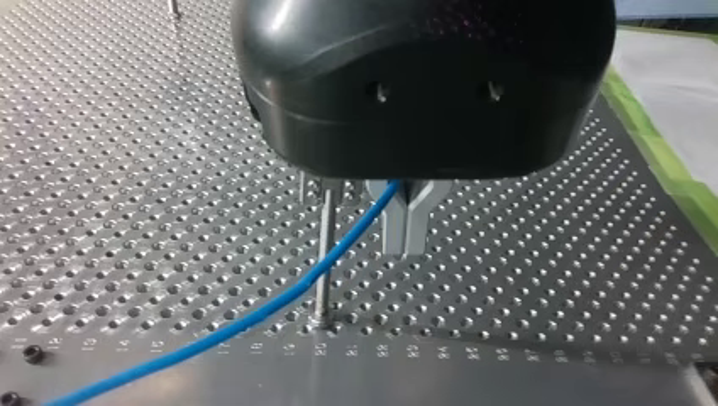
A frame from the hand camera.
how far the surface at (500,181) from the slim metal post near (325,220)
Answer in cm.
25.0cm

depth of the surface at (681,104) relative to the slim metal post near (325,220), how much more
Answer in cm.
37.2cm

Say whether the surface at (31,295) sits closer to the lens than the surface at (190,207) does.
Yes

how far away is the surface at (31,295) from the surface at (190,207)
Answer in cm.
12.4cm

